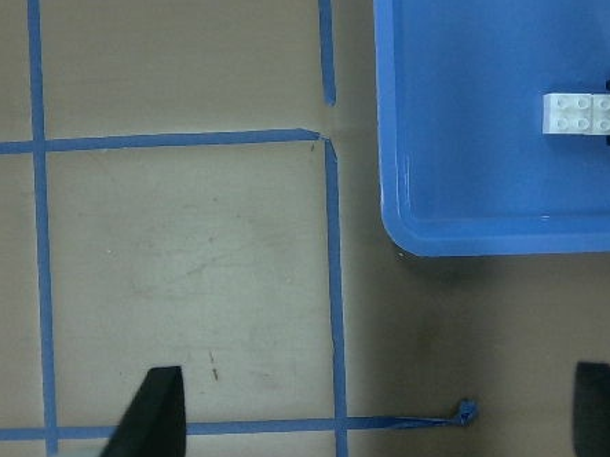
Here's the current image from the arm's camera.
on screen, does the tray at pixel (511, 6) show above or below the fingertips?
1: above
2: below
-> 1
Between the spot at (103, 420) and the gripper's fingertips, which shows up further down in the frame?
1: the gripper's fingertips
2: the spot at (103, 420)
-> 2
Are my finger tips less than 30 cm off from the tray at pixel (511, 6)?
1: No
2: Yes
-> 1
